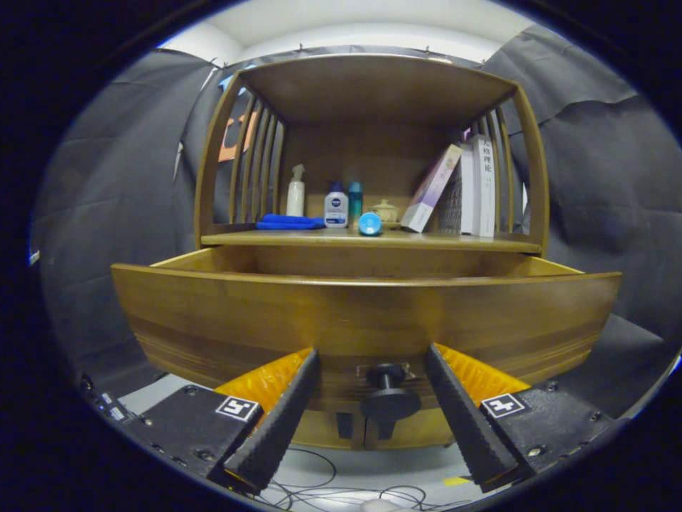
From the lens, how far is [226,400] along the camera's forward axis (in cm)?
6.9

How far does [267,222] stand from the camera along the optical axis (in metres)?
0.530

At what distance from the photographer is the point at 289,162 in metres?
0.645

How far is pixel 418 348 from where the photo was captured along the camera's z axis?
0.474 feet

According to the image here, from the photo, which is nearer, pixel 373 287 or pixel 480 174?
pixel 373 287

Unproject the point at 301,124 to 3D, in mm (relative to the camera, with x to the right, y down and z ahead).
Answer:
(-140, -469, 595)

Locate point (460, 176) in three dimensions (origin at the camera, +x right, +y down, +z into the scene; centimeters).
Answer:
(27.1, -21.6, 44.8)

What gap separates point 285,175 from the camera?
0.652 metres

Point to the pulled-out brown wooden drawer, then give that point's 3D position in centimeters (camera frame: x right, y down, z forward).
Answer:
(366,313), at (1.5, 4.2, 14.2)

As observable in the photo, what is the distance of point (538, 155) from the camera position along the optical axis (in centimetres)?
25.2

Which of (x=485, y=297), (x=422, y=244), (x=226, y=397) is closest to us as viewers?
(x=226, y=397)

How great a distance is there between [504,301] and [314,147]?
687 mm

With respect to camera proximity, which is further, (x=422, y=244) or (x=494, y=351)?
(x=422, y=244)

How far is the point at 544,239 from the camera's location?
0.270 metres

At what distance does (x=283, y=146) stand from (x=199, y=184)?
0.415 m

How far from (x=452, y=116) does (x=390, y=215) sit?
0.381m

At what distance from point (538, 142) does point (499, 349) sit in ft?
1.359

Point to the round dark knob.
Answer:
[388, 398]

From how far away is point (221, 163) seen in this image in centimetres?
89.8
